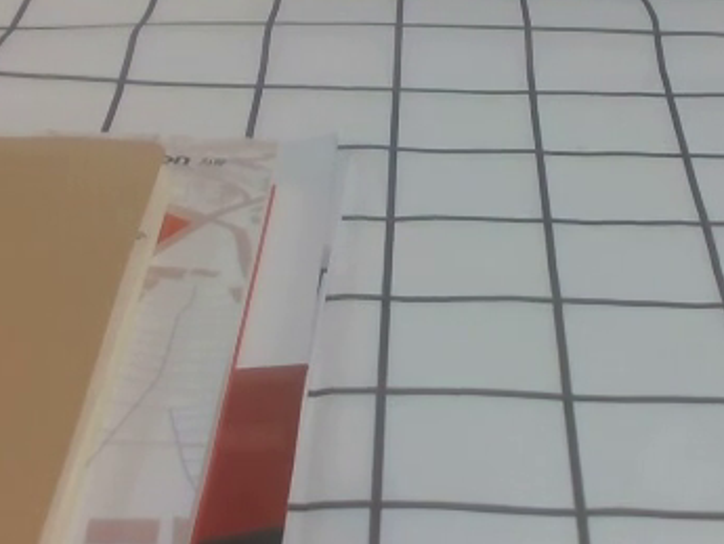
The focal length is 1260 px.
How far does the camera sit from the surface at <250, 316>?
Answer:
331 mm
From where this photo was taken, how far away is the surface at <290, 318>?
Answer:
332 mm
From the viewpoint of this shot, is the surface at <676, 343> under 100 mm away?
Answer:
No
Estimate the distance from the camera to the surface at <569, 99>.
Answer:
428 mm
Give the depth of the surface at <332, 9> relative to the camera.
Answer:
482 mm
Along the viewing direction, how far away is the surface at <61, 324>?
Answer:
307 mm
Estimate the distance that separates the surface at <569, 99> and the surface at <594, 328>.
Answer:
120 mm
How far from the camera would you say the surface at <594, 328> is?
Answer:
333 mm
